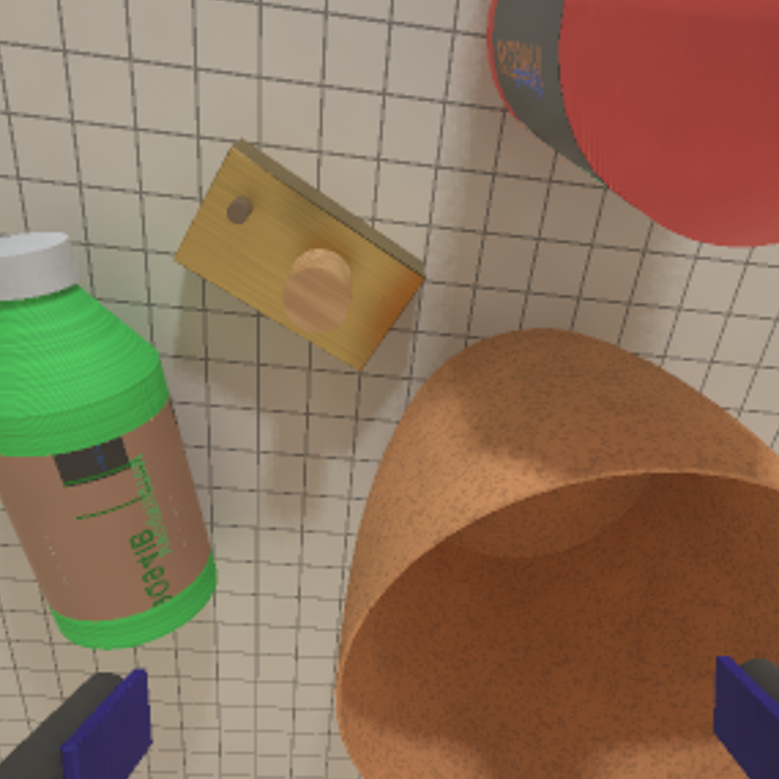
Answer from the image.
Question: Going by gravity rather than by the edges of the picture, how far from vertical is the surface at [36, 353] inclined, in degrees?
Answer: 53

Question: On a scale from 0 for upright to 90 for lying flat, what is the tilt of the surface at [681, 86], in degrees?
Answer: 30

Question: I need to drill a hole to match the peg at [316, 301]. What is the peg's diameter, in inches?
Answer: 0.8

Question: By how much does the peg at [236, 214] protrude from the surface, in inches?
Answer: 0.4

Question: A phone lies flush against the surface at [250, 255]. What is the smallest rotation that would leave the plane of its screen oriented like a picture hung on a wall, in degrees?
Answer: 90

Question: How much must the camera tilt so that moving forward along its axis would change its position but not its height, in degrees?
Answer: 64

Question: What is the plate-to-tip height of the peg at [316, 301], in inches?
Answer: 0.9

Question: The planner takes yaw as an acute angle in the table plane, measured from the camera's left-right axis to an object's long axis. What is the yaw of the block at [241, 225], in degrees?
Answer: 34

